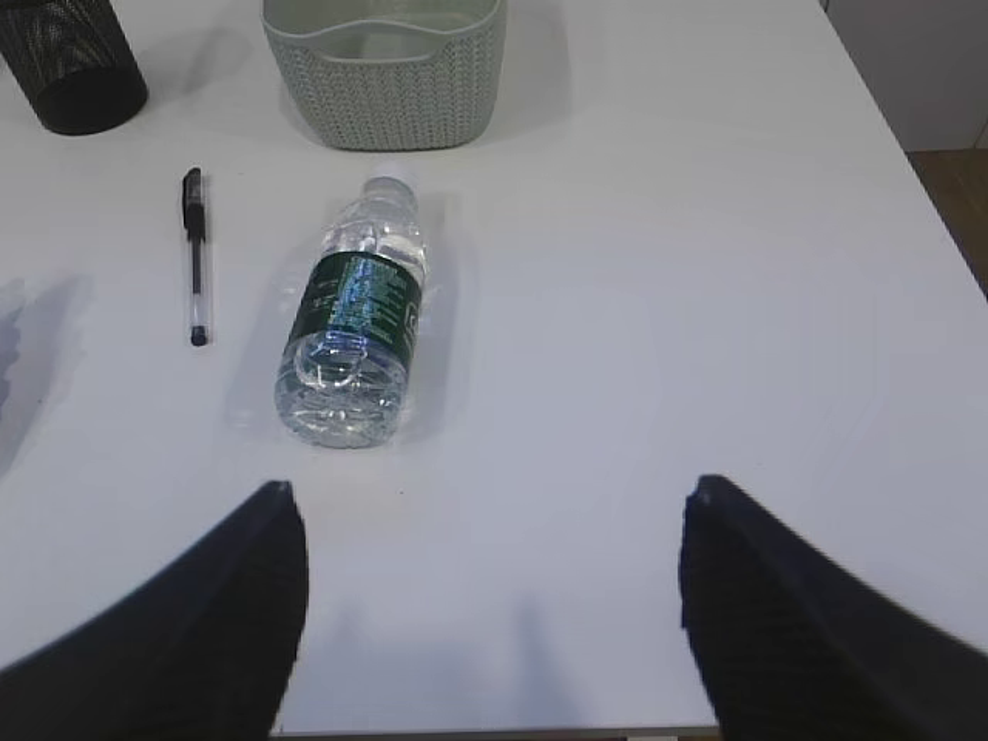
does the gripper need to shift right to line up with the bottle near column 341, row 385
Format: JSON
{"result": false}

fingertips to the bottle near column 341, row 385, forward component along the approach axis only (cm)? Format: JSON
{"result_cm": 20.4}

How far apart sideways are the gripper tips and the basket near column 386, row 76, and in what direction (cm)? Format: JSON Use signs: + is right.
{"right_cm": -5.5}

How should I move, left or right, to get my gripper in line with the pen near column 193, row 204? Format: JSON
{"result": "left"}

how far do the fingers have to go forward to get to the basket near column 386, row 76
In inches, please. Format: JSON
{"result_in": 15.4}

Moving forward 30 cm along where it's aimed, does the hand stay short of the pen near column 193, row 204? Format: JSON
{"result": true}

